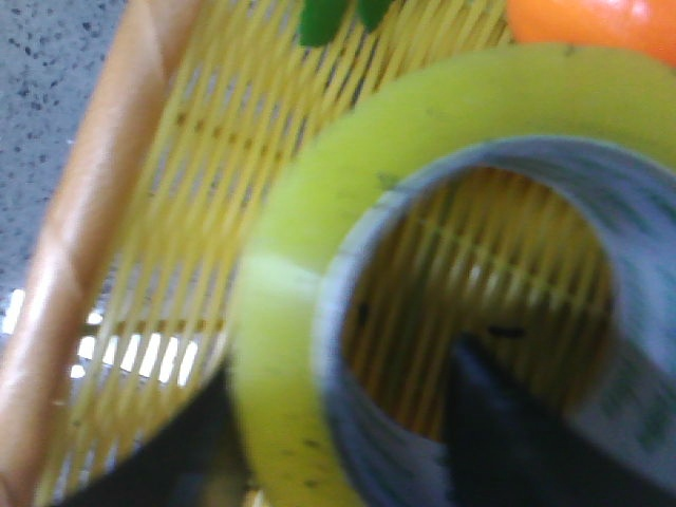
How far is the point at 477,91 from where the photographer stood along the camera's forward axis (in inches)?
3.37

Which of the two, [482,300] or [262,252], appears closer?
[262,252]

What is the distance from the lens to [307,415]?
0.083 meters

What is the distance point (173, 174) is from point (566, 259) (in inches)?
4.09

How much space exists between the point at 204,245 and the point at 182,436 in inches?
2.39

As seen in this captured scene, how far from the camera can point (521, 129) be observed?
8.7cm

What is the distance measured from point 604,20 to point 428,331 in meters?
0.087

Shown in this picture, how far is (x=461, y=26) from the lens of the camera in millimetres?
149

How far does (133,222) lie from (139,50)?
3.5 cm

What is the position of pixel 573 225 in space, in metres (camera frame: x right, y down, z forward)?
(0.063, -0.005, 0.141)

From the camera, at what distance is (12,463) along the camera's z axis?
10.2cm

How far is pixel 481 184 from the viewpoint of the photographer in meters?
0.142

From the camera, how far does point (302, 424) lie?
8.2 cm

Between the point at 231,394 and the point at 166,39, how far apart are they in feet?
0.236

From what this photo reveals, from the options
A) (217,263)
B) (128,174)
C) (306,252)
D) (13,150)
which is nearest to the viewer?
(306,252)

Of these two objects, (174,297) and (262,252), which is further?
(174,297)

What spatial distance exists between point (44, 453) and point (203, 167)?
69mm

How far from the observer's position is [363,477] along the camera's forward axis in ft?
0.285

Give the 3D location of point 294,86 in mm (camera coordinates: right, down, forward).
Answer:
(-13, -42, 138)

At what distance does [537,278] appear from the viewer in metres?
0.142

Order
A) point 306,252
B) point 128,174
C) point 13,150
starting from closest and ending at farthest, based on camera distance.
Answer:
point 306,252 < point 128,174 < point 13,150

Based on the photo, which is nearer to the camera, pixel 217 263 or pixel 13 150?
pixel 217 263

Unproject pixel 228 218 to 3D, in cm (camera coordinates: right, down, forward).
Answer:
(-2.9, -0.6, 13.1)
